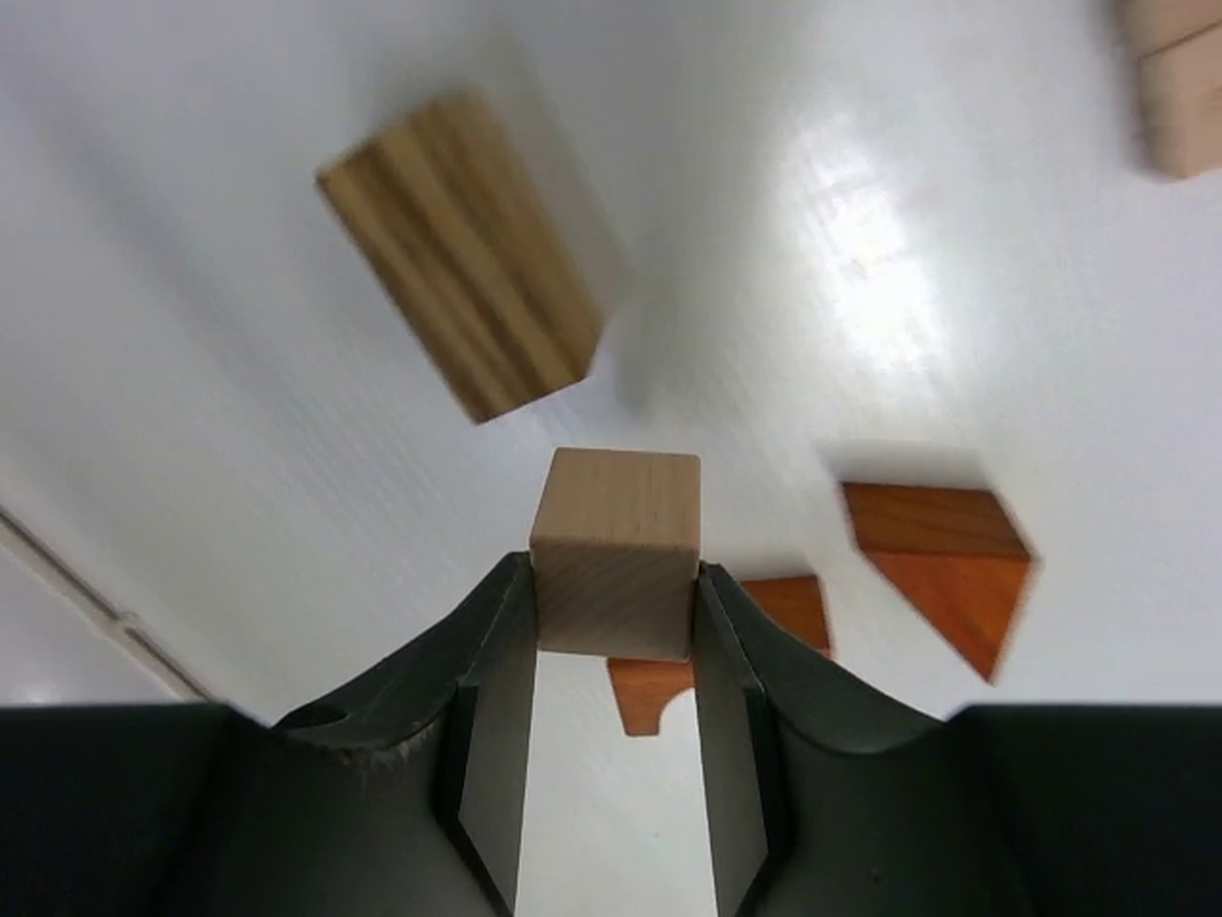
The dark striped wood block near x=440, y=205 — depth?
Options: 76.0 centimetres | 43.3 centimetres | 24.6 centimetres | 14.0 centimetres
14.0 centimetres
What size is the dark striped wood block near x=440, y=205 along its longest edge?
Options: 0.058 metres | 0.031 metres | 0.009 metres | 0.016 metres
0.058 metres
